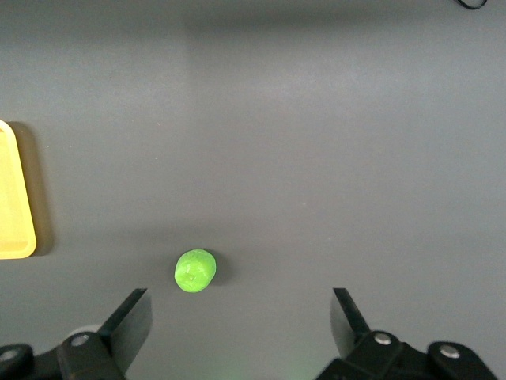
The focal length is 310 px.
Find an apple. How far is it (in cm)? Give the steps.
Location: (195, 270)
Edge pixels: (195, 248), (195, 292)
Span in the image = 292 − 248 = 44 px
True span ≈ 8.1 cm
Distance from the camera = focal length × true span ÷ span in the image = 310 × 8.1 ÷ 44 = 57.1 cm
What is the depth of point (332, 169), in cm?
57.4
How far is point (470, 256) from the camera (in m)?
0.604
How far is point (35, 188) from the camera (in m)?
0.588
